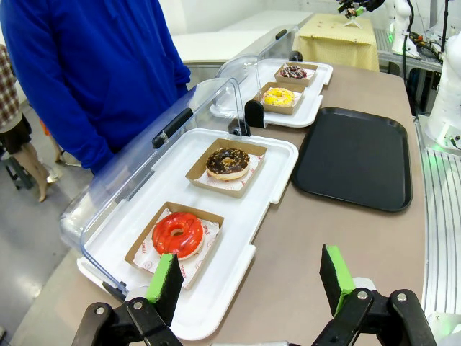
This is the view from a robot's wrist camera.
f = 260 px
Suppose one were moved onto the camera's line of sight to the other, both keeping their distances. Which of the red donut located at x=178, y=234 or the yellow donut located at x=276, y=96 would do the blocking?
the red donut

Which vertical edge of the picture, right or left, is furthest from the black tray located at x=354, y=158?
left

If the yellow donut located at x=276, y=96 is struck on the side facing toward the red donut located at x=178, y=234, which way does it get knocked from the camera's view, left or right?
right

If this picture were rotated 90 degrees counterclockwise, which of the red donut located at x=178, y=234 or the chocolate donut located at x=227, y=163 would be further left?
the chocolate donut

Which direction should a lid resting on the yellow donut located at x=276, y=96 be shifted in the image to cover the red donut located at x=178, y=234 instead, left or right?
left

